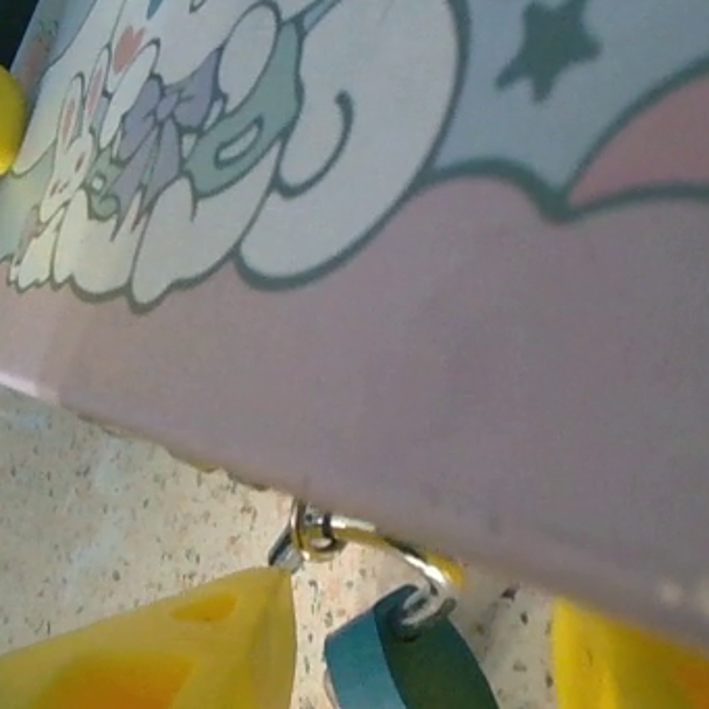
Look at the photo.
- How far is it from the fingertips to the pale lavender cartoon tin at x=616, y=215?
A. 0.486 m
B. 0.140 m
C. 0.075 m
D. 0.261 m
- C. 0.075 m
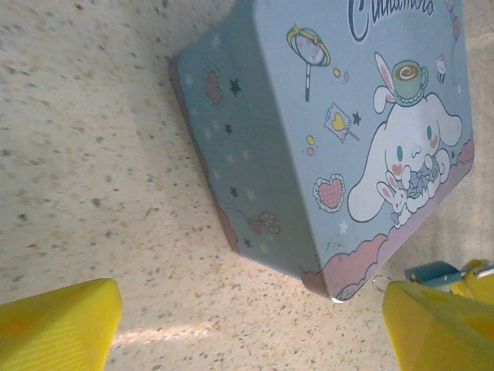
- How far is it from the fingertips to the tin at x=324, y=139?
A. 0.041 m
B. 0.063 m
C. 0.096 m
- B. 0.063 m
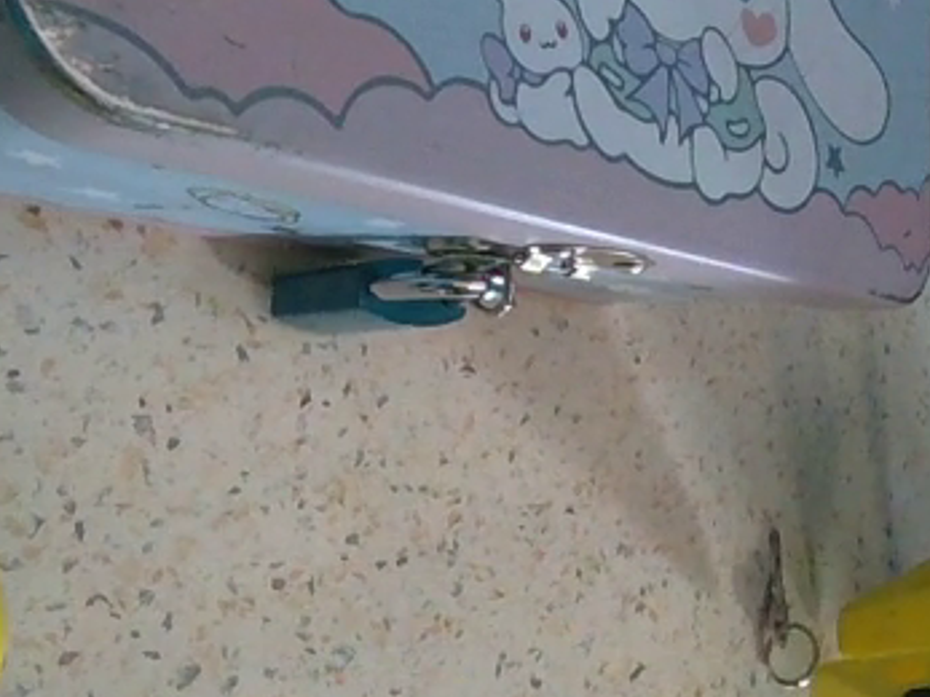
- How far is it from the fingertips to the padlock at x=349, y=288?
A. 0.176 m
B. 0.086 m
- B. 0.086 m
